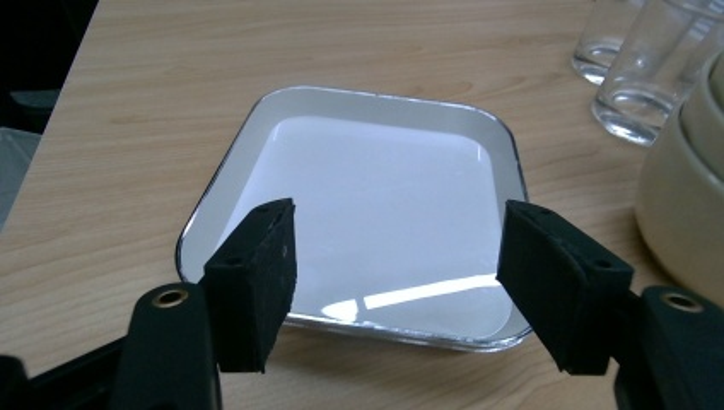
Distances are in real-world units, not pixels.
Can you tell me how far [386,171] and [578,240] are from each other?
0.14 meters

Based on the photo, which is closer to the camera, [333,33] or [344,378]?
[344,378]

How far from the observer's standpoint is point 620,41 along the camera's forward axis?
27.9 cm

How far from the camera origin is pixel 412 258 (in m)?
0.18

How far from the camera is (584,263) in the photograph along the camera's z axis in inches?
2.79

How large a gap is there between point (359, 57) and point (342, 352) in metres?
0.24

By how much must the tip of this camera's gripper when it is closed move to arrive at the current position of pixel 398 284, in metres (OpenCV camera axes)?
(0.007, 0.029, 0.057)

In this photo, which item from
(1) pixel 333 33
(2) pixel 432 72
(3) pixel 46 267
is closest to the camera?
(3) pixel 46 267

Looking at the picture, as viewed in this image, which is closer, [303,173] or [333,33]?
[303,173]

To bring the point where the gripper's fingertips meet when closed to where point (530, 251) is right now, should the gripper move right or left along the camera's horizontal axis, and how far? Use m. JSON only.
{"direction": "right", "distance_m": 0.030}

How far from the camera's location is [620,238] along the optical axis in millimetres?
201

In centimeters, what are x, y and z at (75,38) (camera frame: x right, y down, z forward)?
(-77.0, -44.9, 98.8)

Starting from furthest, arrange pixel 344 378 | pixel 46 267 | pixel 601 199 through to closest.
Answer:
pixel 601 199, pixel 46 267, pixel 344 378

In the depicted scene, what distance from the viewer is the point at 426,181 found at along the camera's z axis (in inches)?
8.39

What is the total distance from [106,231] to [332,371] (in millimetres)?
132

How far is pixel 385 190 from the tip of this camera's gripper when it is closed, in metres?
0.10

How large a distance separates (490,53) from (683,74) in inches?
5.83

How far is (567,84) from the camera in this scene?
0.30 metres

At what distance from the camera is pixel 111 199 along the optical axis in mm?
197

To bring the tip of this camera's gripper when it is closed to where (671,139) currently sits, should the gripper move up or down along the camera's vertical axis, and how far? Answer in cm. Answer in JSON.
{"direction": "up", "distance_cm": 3.6}

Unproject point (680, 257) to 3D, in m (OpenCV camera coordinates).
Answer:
(0.140, 0.023, 0.162)

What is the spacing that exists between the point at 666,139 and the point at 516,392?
12.7cm

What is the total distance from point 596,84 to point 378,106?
0.664ft

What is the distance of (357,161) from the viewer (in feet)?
0.72

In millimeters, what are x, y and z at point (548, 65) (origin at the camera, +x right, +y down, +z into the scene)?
(163, -123, 323)

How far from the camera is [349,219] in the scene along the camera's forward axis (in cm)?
19.2
